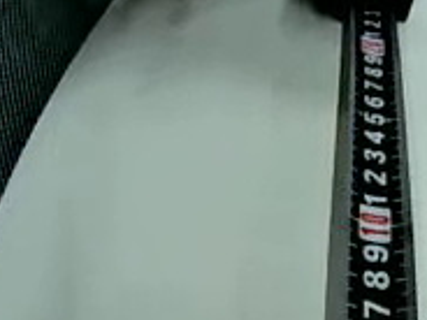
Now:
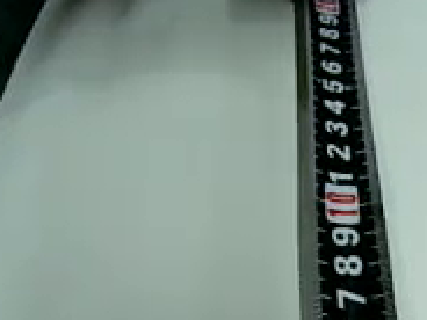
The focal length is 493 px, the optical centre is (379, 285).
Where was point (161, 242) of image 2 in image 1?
[197, 222]
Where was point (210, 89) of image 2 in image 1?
[257, 95]
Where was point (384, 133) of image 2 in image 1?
[414, 147]
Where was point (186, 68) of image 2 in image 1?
[237, 75]
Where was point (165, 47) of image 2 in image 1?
[218, 55]
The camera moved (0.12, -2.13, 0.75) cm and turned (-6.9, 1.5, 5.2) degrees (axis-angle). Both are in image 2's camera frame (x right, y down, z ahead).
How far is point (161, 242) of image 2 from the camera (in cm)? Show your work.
Same point in image 1: (197, 222)
Lens distortion: too large to triangulate
Depth ≈ 15.2 cm
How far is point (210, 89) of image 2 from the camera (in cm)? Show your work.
Same point in image 1: (257, 95)
Lens distortion: too large to triangulate
Depth ≈ 17.3 cm
